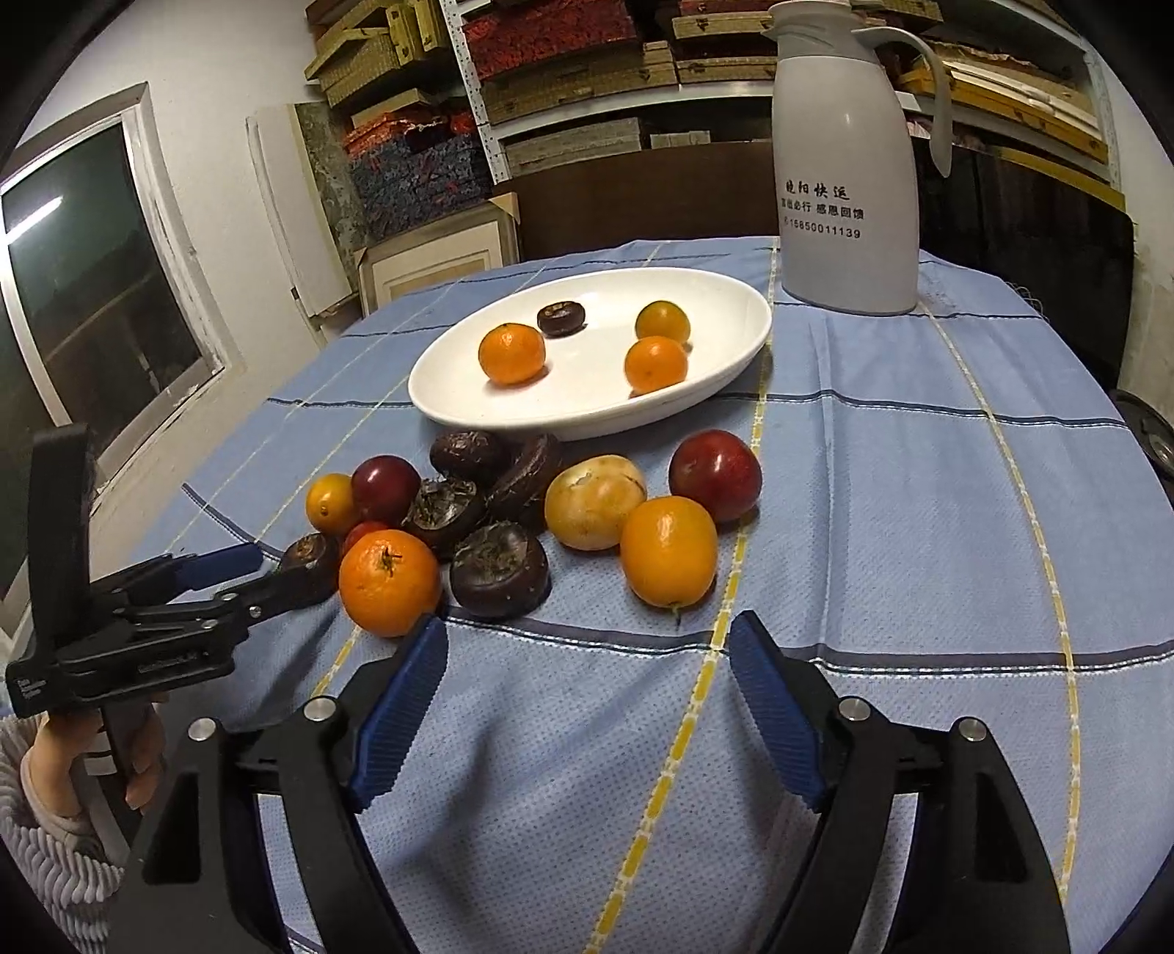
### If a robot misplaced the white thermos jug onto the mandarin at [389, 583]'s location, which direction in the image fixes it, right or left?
right

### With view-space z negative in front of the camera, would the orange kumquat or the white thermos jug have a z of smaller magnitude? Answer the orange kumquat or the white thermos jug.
the orange kumquat

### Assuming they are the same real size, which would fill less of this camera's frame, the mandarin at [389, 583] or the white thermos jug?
the white thermos jug

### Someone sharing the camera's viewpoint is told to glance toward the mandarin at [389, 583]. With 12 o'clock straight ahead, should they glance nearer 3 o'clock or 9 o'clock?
9 o'clock

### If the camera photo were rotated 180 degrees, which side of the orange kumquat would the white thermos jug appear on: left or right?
left

